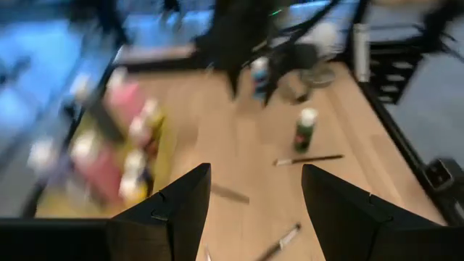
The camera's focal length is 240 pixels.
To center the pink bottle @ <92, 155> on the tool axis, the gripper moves 21 centimetres to the left and 9 centimetres down.
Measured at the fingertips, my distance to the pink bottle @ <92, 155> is 30 centimetres.
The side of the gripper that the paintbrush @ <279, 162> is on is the right.
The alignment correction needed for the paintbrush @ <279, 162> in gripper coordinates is 8 centimetres to the right and 16 centimetres down.
